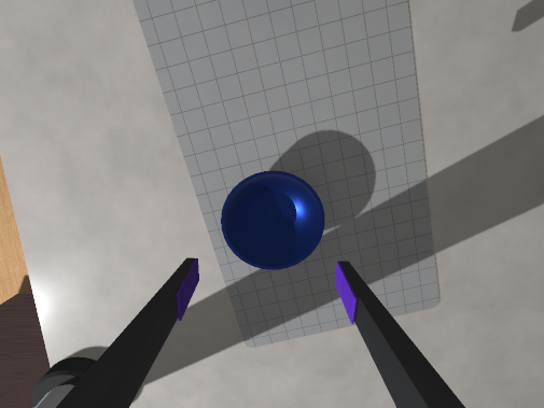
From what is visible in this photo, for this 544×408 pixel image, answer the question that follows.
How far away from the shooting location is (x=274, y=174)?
227 mm

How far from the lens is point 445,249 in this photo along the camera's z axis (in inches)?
10.90

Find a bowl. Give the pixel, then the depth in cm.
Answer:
(273,220), 26.1 cm

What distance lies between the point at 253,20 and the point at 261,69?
37 millimetres

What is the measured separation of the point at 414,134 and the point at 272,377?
1.006 ft

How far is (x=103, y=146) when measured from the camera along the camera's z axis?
247mm

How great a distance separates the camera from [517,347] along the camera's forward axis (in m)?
0.308

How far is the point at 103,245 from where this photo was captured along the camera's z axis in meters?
0.270

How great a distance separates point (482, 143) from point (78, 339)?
0.465 m

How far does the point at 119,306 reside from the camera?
288 millimetres

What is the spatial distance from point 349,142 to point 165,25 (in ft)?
0.615

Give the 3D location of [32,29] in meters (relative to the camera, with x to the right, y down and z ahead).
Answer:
(-0.200, -0.146, 0.223)

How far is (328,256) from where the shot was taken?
0.276 meters

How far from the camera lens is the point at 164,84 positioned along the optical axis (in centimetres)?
23.4

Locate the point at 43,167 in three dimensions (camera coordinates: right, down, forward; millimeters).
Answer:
(-214, -35, 250)

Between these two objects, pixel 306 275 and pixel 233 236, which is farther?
pixel 306 275

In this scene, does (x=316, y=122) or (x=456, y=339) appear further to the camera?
(x=456, y=339)
